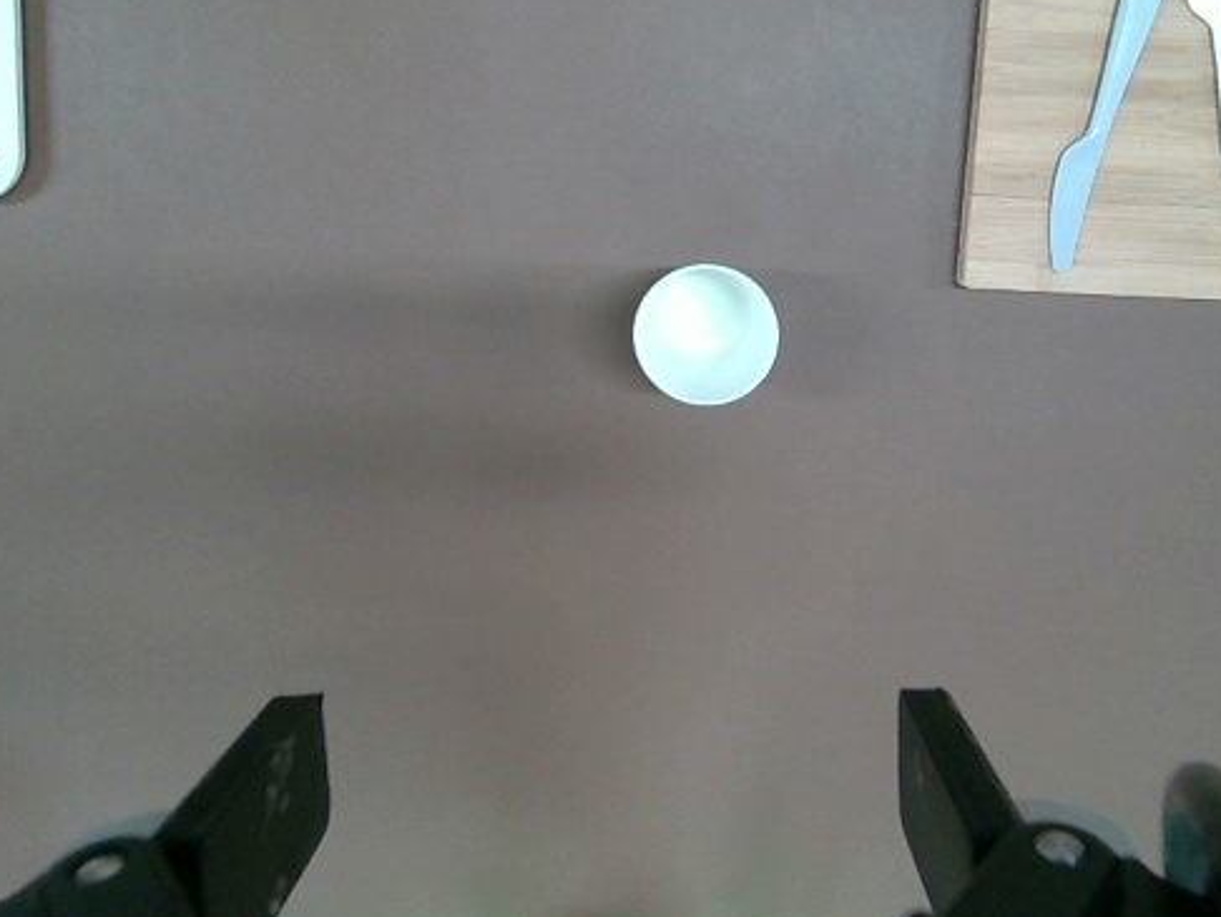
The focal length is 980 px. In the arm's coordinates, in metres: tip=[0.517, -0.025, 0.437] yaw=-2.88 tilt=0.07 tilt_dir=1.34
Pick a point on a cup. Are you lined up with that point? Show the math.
Cup: at (707, 322)
Spot straight below the gripper: (675, 326)
Gap right in the image ≈ 0.018 m
Gap up in the image ≈ 0.002 m
Image right, in the arm's axes = (cos(yaw), sin(yaw)) = (cos(-2.88), sin(-2.88)) = (-0.966, -0.259)
Image up, in the arm's axes = (-sin(yaw), cos(yaw)) = (0.259, -0.966)
Move = gap right × image right + gap up × image up = 0.018 × (-0.966, -0.259) + 0.002 × (0.259, -0.966) = (-0.017, -0.007) m
New position = tip + move = (0.517, -0.025) + (-0.017, -0.007) = (0.500, -0.032) m
Distance to move = √((-0.017)² + (-0.007)²) = 0.018 m
Lined up (within 0.02 m)? 0.018 < 0.02, so yes
